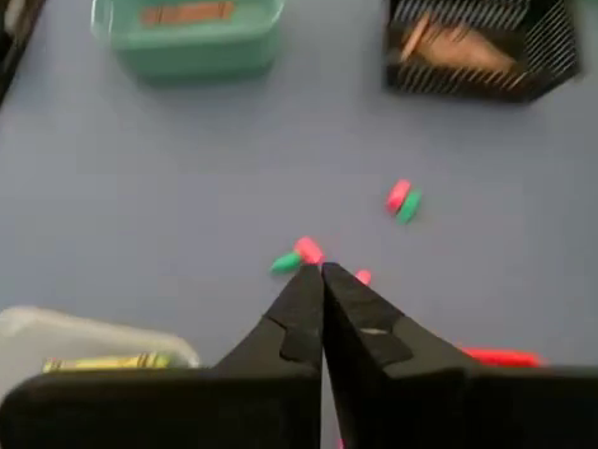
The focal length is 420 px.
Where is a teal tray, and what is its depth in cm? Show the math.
Position in the image: (224, 48)
Opposite edges: (97, 36), (278, 36)
Apparent size = 278 - 97 = 181 px
Physical size ≈ 14.1 cm
Distance = focal length · physical size / apparent size = 420 · 14.1 / 181 = 32.7 cm
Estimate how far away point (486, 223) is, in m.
0.319
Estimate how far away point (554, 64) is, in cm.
33.6
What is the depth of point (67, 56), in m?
0.385
